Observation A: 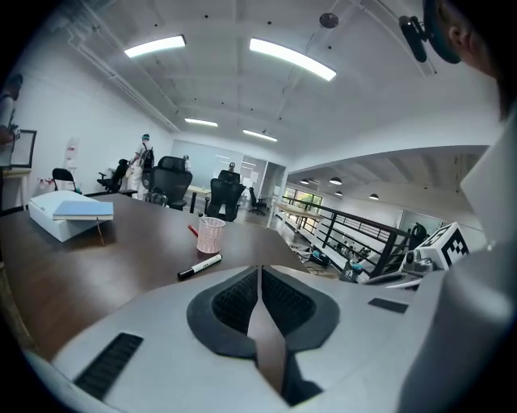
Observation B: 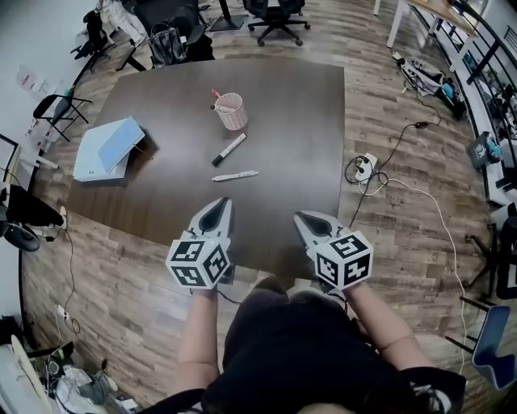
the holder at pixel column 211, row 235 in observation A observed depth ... 37 cm.
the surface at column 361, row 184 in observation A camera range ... 541 cm.
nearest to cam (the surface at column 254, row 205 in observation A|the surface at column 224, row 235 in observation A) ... The surface at column 224, row 235 in observation A.
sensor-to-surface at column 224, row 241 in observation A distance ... 49 cm.
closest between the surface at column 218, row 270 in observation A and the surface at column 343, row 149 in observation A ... The surface at column 218, row 270 in observation A.
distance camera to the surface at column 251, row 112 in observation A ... 384 cm.
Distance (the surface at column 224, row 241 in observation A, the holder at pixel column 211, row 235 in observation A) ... 13 cm.
